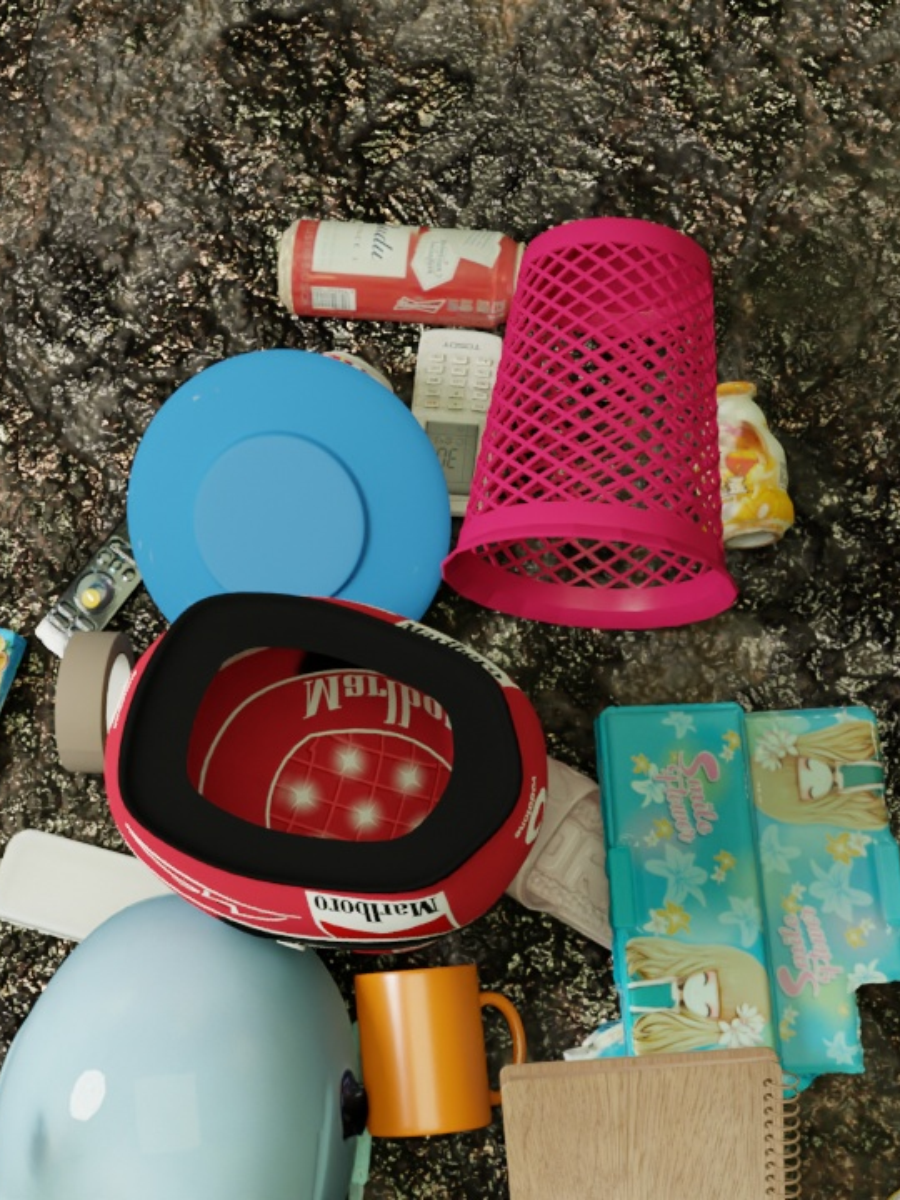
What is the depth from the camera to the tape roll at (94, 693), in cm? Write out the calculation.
Opposite edges: (104, 631), (71, 771)
True size across the view: about 9.5 cm
Size in pixels = sqrt((104 - 71)^2 + (771 - 631)^2) = 144 px
Focal length: about 1530 px
Distance from the camera = focal length * true size / size in pixels = 1530 * 9.5 / 144 = 100.9 cm
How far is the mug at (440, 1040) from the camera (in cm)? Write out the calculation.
Opposite edges: (439, 967), (439, 1135)
True size across the view: about 10.6 cm
Size in pixels = 1135 - 967 = 168 px
Distance from the camera = focal length * true size / size in pixels = 1530 * 10.6 / 168 = 96.5 cm
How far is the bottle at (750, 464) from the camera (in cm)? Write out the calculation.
Opposite edges: (749, 381), (756, 548)
True size across the view: about 11.2 cm
Size in pixels = sqrt((756 - 749)^2 + (548 - 381)^2) = 167 px
Distance from the camera = focal length * true size / size in pixels = 1530 * 11.2 / 167 = 102.6 cm
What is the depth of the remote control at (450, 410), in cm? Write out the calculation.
Opposite edges: (493, 334), (452, 515)
True size across the view: about 13.1 cm
Size in pixels = sqrt((493 - 452)^2 + (515 - 334)^2) = 186 px
Distance from the camera = focal length * true size / size in pixels = 1530 * 13.1 / 186 = 107.8 cm
